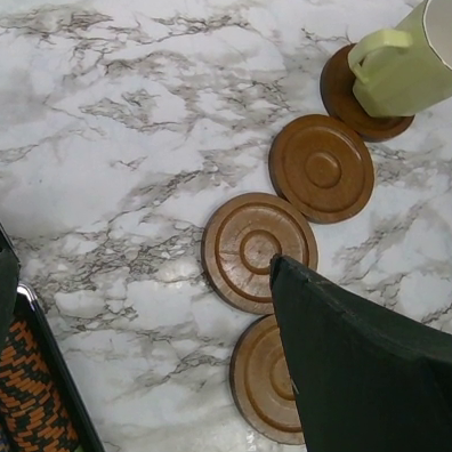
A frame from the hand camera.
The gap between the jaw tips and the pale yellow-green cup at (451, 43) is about 36.6 cm.
